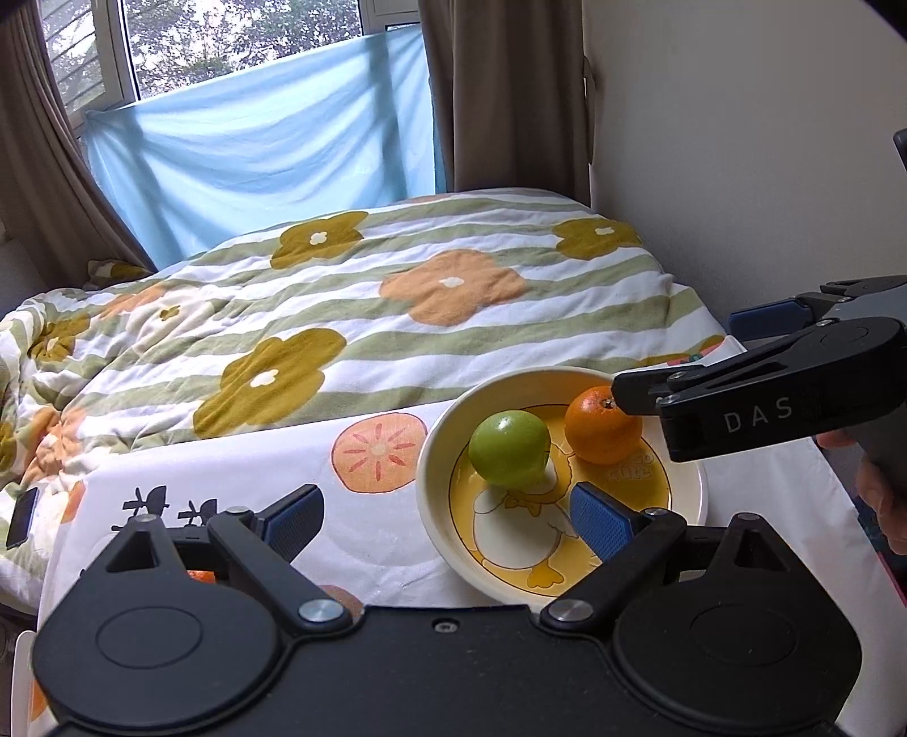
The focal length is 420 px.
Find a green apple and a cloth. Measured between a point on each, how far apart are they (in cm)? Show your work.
Green apple: at (511, 444), depth ~ 27.2 cm
Cloth: at (505, 62), depth ~ 101.4 cm
Difference in the image plane ~ 107.8 cm
Depth difference = 101.4 - 27.2 = 74.2 cm
Total distance = sqrt(difference in the image plane**2 + depth difference**2) = sqrt(107.8**2 + 74.2**2) = 130.9 cm
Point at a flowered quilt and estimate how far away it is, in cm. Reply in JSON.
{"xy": [407, 303], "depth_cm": 81.2}
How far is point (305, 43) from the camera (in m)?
1.02
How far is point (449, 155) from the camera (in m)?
1.30
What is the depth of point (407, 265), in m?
0.92
